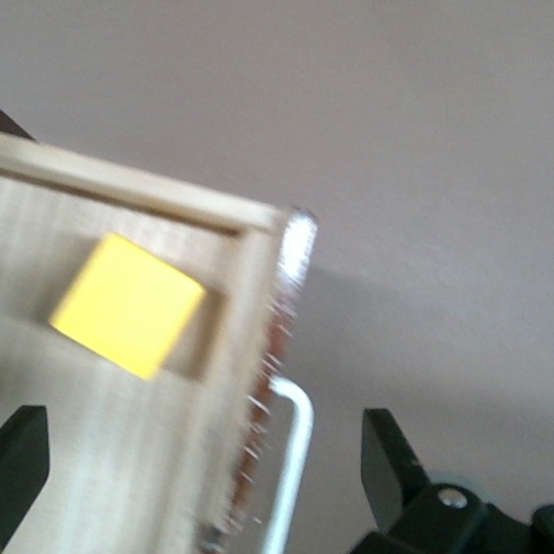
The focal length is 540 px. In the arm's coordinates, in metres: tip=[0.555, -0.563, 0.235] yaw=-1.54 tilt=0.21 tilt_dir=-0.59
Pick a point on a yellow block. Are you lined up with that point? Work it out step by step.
Yellow block: pixel (128, 305)
Where the gripper would land: (192, 370)
Gap right in the picture ≈ -0.029 m
Gap up in the picture ≈ 0.038 m
Picture right, in the arm's axes = (cos(yaw), sin(yaw)) = (cos(-1.54), sin(-1.54)) = (0.031, -1.000)
Picture up, in the arm's axes = (-sin(yaw), cos(yaw)) = (1.000, 0.031)
Move = gap right × picture right + gap up × picture up = -0.029 × (0.031, -1.000) + 0.038 × (1.000, 0.031) = (0.037, 0.030) m
Target = tip + move = (0.555, -0.563) + (0.037, 0.030) = (0.592, -0.533) m
Length of the move = √(0.037² + 0.030²) = 0.048 m
Lined up (within 0.02 m)? 0.048 ≥ 0.02, so no
